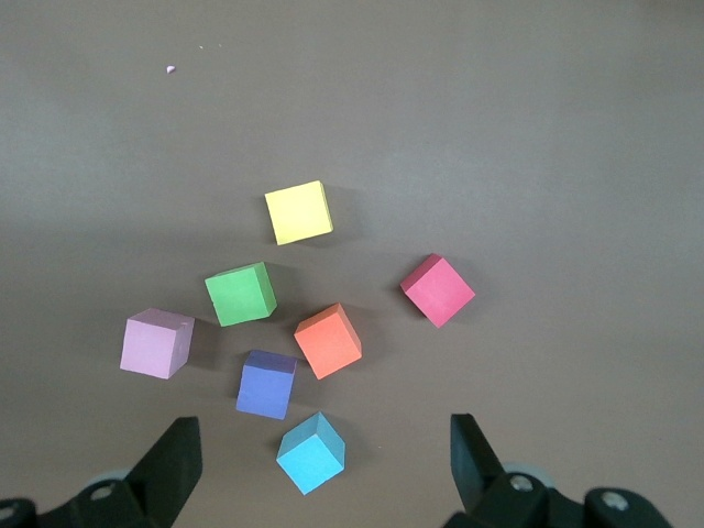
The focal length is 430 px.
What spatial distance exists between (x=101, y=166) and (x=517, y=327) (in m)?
0.569

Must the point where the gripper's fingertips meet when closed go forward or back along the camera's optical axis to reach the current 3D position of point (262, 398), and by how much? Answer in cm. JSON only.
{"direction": "forward", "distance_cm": 34.2}

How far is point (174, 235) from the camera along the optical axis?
1.777 feet

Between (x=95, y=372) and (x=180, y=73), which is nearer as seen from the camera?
(x=180, y=73)

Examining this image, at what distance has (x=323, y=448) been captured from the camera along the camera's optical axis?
0.517 m

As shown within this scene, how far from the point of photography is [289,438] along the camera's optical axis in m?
0.553

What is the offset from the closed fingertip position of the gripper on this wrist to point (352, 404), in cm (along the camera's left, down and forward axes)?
(-0.8, 12.5, 40.4)

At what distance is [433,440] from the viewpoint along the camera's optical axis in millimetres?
573

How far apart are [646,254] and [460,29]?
36.9 centimetres

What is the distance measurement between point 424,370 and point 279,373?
0.189 meters

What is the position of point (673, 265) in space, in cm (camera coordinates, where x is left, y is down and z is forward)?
(-41.1, 0.0, 54.3)

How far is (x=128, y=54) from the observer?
1.687 ft

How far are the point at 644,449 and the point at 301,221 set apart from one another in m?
0.552

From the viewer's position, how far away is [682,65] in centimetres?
51.4

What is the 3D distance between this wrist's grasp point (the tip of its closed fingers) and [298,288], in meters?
0.393

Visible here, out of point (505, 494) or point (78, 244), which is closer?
point (505, 494)

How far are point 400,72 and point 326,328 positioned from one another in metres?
0.322

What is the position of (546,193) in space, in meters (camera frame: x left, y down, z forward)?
(-0.241, -0.091, 0.533)

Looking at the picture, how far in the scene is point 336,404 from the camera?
0.568 m

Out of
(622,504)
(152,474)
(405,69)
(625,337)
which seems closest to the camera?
(622,504)

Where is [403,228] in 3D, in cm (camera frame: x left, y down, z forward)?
(-6.1, -4.7, 54.0)

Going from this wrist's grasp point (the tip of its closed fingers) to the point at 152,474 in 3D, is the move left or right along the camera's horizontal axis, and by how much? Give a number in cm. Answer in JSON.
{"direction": "left", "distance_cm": 4.4}

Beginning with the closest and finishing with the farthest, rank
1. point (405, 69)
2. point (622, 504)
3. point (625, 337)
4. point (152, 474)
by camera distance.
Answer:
1. point (622, 504)
2. point (152, 474)
3. point (405, 69)
4. point (625, 337)

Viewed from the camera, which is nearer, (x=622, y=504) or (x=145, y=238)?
(x=622, y=504)

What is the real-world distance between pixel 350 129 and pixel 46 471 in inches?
24.26

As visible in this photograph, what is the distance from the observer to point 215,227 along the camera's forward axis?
54.0cm

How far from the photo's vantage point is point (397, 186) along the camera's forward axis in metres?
0.534
